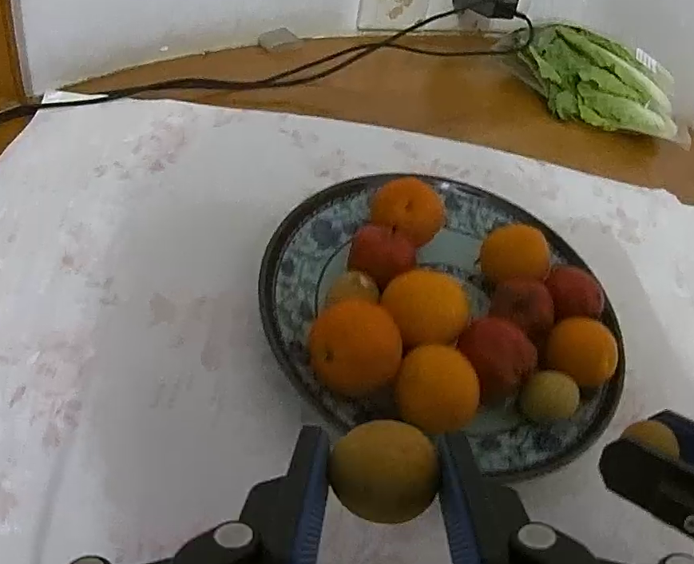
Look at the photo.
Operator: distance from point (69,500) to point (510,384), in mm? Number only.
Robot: 173
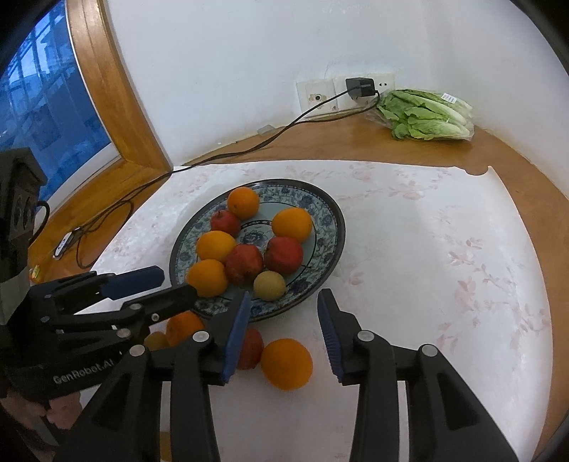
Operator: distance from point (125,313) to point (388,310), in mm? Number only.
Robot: 171
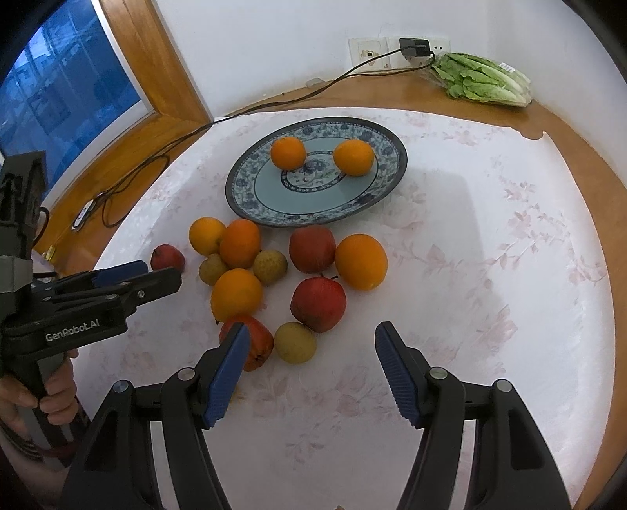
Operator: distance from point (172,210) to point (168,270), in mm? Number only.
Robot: 146
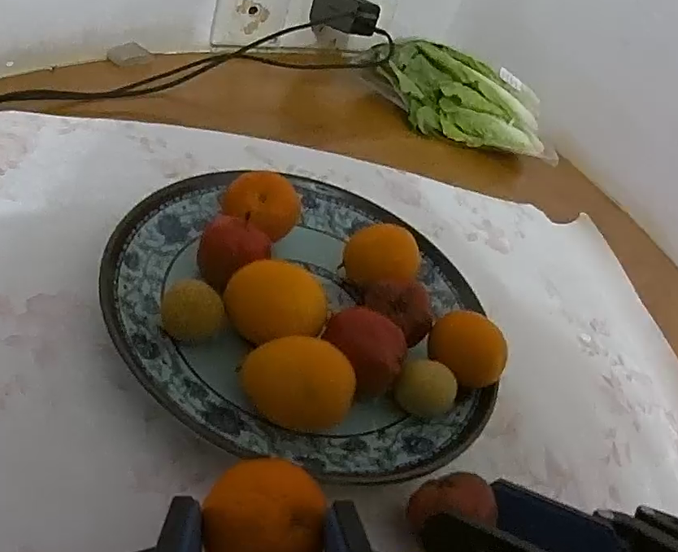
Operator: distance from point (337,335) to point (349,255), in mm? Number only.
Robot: 59
